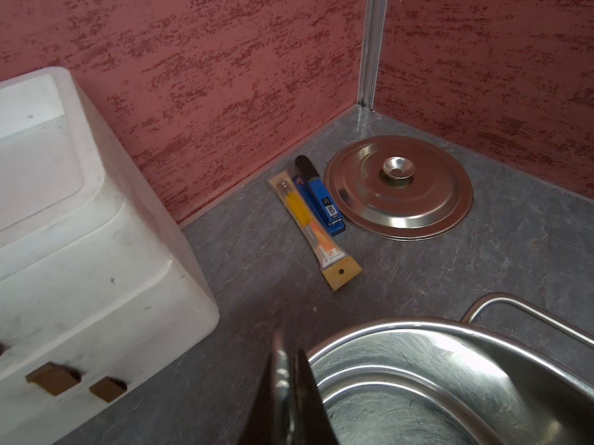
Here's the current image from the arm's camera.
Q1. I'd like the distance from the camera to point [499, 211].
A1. Close to 0.435 m.

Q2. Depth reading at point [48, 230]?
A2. Somewhere near 0.156 m.

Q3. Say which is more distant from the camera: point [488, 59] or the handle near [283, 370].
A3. I think point [488, 59].

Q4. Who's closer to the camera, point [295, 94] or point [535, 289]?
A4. Pretty sure it's point [535, 289].

